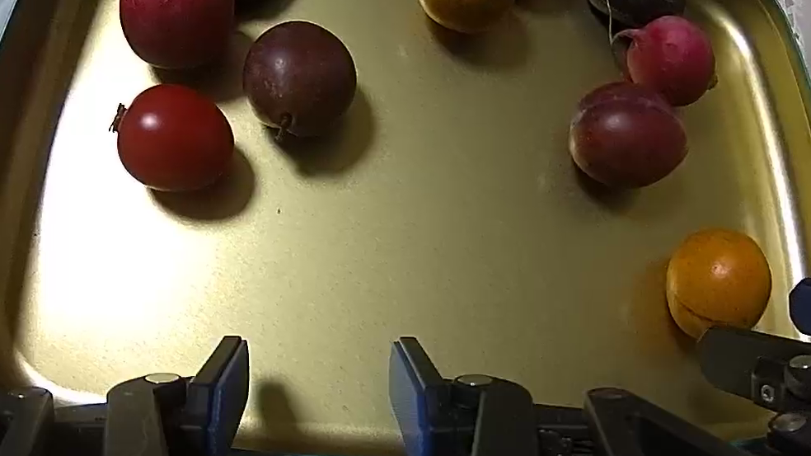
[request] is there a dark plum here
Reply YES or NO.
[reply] YES.
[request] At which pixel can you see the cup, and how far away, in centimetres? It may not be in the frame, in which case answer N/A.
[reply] N/A
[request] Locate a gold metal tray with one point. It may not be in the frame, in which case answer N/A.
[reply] x=360, y=247
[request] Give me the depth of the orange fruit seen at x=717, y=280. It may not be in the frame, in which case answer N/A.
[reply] About 16.9 cm.
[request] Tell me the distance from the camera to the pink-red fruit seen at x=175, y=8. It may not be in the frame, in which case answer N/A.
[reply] About 18.7 cm.
